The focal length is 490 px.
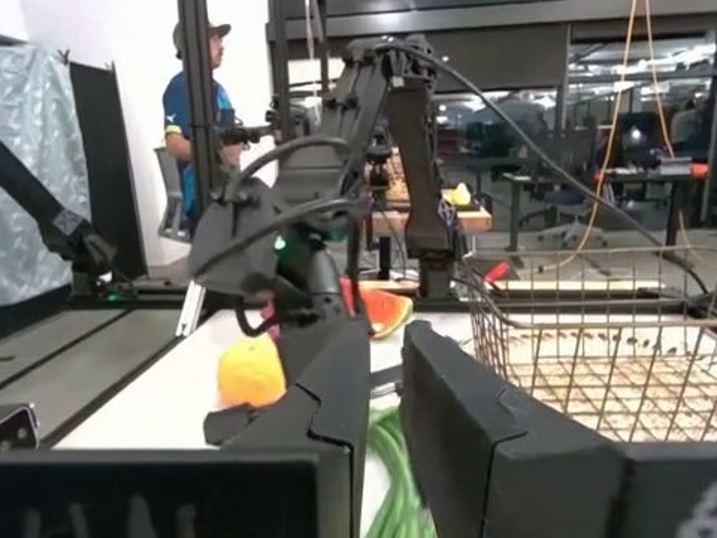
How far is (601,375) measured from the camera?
1.714 ft

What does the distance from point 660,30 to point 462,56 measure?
1.65 m

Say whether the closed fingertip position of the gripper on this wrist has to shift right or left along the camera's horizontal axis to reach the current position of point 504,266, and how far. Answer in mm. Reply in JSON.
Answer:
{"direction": "right", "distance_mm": 227}

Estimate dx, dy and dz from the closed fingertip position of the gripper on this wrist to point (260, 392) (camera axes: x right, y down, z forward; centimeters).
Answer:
(-10.5, 10.4, 37.0)

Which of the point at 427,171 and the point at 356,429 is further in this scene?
the point at 427,171

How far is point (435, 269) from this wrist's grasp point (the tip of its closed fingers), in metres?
0.65

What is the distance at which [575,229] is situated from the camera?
4.62 meters

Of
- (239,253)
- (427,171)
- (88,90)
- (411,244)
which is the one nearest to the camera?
(239,253)

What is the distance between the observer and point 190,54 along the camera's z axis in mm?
724

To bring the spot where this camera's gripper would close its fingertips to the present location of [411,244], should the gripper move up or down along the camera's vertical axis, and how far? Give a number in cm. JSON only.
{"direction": "up", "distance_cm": 5.5}

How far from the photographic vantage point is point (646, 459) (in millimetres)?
35

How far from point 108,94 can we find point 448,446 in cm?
432.1

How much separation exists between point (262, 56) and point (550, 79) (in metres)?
2.57

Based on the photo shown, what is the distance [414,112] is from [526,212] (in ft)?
14.68

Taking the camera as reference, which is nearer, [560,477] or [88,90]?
[560,477]

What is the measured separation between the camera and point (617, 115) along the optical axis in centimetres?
419.9

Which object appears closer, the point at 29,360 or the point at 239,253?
the point at 239,253

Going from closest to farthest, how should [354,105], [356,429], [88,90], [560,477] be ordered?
[560,477] < [356,429] < [354,105] < [88,90]

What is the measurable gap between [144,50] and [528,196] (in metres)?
3.65

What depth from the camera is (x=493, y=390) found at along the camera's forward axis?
0.07 m

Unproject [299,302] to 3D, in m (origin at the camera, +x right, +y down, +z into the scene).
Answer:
(-0.042, 0.024, 0.349)

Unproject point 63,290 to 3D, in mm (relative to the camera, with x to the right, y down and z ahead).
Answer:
(-2200, 161, 3563)

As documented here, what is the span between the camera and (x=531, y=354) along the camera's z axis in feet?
1.91

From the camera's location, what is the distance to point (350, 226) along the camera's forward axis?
37.3cm

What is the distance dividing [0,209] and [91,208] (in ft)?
1.91

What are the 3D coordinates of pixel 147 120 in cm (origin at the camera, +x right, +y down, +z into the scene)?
(-175.7, -123.7, 398.2)

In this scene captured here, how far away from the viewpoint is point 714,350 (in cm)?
57.4
